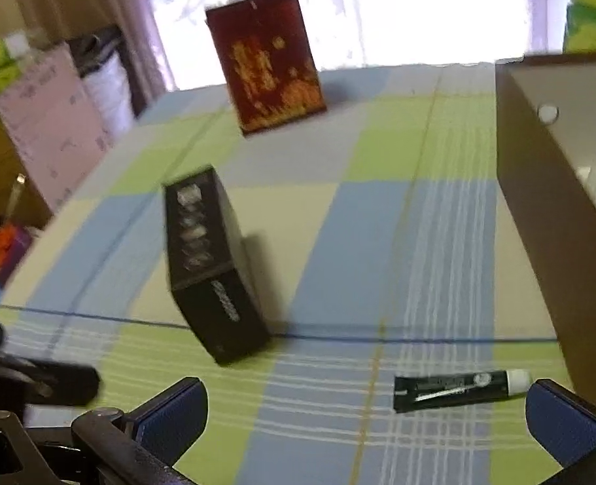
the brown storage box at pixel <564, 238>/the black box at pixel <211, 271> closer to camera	The brown storage box
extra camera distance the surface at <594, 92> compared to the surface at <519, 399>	7.7 cm
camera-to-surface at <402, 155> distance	46.4 cm
